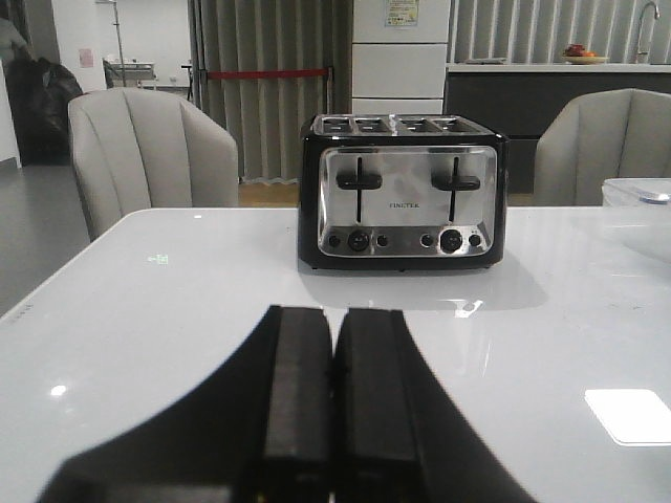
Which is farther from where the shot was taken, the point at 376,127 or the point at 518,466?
the point at 376,127

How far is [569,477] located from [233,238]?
55.7 cm

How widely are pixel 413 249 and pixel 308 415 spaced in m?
0.56

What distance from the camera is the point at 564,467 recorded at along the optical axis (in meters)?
0.35

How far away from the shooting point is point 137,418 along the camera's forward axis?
395 millimetres

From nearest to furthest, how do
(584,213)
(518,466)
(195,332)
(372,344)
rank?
(372,344) → (518,466) → (195,332) → (584,213)

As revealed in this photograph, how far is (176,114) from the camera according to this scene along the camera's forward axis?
1.60 metres

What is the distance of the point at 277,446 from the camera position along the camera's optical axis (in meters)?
0.07

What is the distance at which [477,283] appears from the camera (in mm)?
626

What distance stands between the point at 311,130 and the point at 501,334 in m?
0.33

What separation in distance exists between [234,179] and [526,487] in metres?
1.44

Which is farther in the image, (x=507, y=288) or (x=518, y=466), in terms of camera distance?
(x=507, y=288)

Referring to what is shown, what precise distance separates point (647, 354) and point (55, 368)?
53.7 cm

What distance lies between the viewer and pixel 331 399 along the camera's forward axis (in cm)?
8.7

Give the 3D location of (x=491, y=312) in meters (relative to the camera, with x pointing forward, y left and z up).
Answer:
(0.557, -0.167, -0.091)

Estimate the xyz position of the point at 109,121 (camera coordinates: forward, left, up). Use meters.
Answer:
(1.473, 0.645, 0.305)

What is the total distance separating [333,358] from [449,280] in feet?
1.81

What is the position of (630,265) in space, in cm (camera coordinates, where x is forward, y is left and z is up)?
(68.0, -38.6, -4.9)

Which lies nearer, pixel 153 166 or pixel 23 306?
pixel 23 306

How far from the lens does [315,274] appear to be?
0.65 meters

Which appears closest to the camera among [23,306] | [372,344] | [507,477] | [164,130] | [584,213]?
[507,477]

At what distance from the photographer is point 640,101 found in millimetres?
1633

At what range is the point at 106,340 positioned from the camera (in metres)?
0.50
